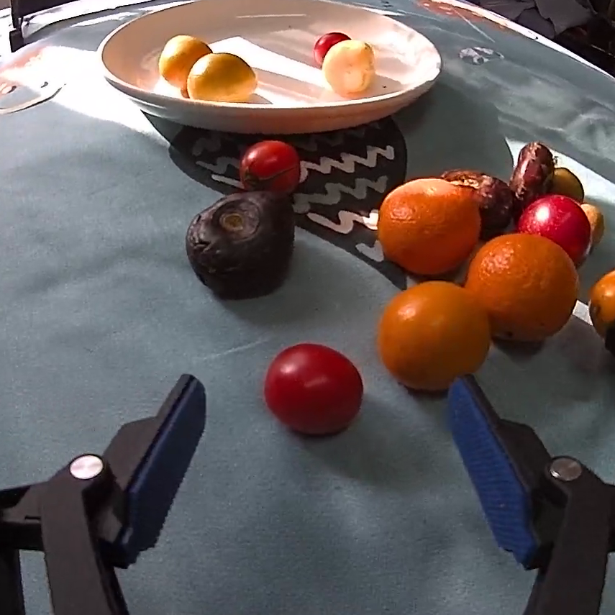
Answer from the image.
To carry the red apple over to the dark avocado, should the arm head toward the left side of the frame?
yes

When the red apple is spotted before the red tomato near column 313, row 389 during a straight side-to-side glance across the photo, toward which side, left or right, is the glance moving?
left

